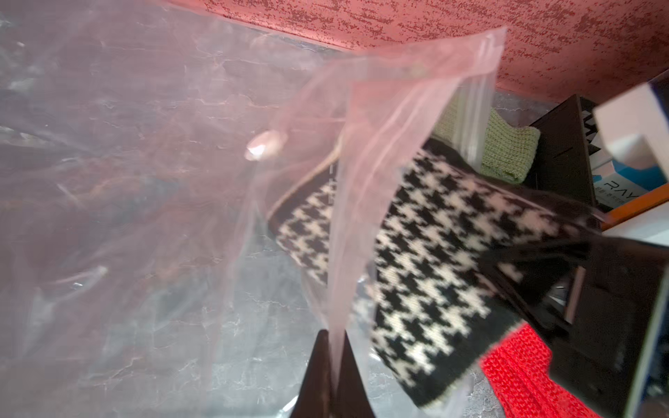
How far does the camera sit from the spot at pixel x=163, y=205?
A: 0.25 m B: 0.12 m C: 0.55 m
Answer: A
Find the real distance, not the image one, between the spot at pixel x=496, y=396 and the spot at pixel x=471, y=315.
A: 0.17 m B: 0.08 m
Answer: A
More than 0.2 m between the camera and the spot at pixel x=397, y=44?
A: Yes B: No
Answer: A
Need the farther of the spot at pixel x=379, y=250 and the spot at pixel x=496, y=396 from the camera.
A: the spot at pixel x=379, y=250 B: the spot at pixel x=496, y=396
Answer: B
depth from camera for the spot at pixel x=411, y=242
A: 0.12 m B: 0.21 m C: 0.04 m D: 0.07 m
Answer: B
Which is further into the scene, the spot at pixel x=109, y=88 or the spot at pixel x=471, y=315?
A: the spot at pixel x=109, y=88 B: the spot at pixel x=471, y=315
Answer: A
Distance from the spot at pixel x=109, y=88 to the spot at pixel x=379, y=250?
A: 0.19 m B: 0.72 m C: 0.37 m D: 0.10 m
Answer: C
